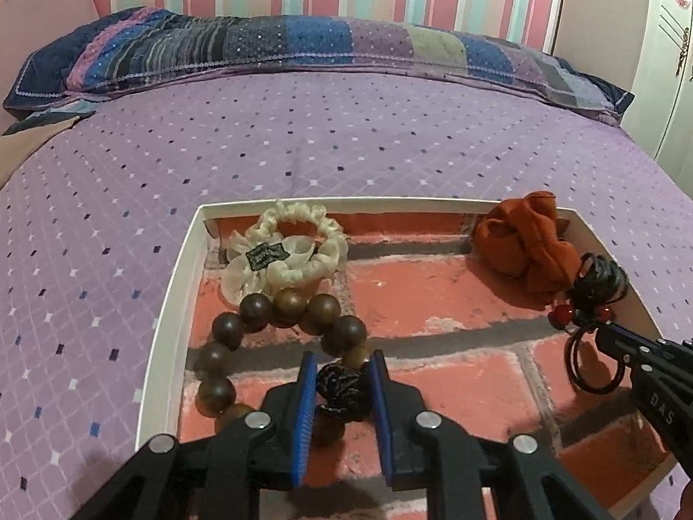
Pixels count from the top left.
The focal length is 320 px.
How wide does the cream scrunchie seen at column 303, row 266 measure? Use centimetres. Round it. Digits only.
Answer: 8
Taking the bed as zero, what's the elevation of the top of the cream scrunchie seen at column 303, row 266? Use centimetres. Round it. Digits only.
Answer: 3
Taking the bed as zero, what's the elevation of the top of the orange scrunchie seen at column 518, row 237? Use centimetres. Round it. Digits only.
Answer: 6
